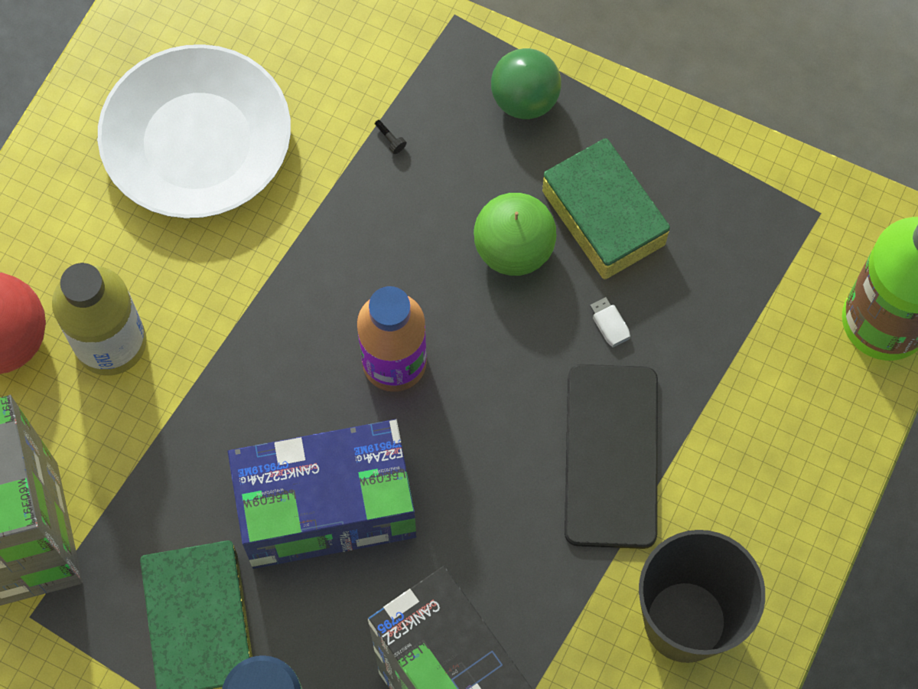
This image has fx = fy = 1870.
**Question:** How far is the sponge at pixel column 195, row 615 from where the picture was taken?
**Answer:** Roughly 136 cm.

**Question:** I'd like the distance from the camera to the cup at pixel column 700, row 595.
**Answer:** Its depth is about 139 cm.

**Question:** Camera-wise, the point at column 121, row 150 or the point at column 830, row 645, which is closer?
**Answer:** The nearer one is the point at column 121, row 150.

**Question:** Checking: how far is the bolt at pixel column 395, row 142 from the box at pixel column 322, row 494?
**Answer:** Around 32 cm.

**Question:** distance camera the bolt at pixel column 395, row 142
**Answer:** Close to 151 cm.

